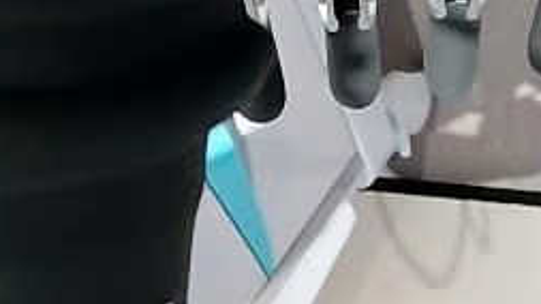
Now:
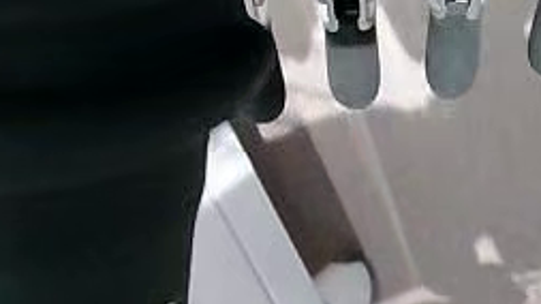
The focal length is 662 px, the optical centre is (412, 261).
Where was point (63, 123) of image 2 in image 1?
on the gripper
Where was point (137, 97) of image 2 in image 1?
on the gripper
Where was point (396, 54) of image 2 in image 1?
out of view
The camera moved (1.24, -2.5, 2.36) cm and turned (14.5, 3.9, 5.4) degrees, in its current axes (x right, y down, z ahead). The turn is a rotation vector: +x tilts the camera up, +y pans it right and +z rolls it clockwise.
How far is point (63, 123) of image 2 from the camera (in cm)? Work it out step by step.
Match in image 1: it moves with the camera, so can't triangulate
Depth by eye ≈ 5.0 cm
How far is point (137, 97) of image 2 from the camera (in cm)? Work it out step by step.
Match in image 1: it moves with the camera, so can't triangulate
Depth by eye ≈ 5.3 cm
